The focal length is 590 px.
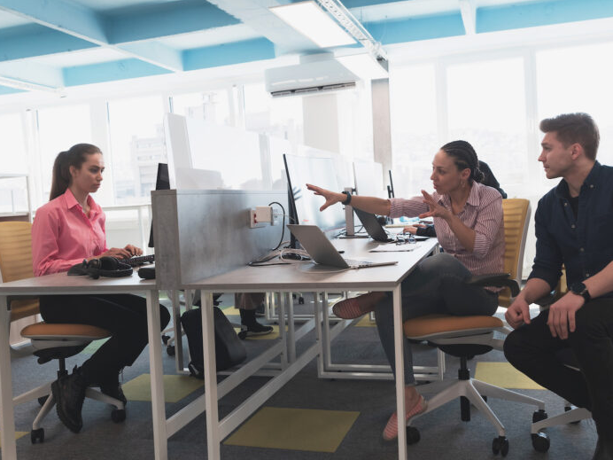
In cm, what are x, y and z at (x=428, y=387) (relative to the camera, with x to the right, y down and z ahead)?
(50, 64, 239)

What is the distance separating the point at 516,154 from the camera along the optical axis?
6600mm

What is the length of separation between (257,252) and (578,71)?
17.4 ft

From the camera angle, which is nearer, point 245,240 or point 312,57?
point 245,240

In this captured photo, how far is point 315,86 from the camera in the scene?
6066mm

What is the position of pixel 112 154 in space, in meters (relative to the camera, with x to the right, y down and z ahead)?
(-2.78, -1.08, 8.52)

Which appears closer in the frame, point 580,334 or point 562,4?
point 580,334

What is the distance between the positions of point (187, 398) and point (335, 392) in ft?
2.41

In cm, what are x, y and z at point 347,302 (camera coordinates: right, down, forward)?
(16, 29, 233)

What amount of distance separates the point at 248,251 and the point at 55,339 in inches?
33.1

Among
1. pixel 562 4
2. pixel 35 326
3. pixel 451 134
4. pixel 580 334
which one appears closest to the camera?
pixel 580 334

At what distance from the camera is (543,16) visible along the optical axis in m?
5.90

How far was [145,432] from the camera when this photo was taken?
2.50m

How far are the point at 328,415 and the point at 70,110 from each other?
7.57 m

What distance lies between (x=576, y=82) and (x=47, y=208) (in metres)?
5.80

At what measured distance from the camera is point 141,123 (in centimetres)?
846

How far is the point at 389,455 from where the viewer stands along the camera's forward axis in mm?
2125

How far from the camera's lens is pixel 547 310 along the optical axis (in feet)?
6.34

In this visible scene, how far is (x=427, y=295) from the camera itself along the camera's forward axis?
7.19 ft

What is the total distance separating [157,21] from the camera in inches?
235

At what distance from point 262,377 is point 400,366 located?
1.55 metres

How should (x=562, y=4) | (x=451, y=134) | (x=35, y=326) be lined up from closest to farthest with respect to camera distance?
(x=35, y=326), (x=562, y=4), (x=451, y=134)

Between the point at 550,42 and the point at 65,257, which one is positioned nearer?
the point at 65,257
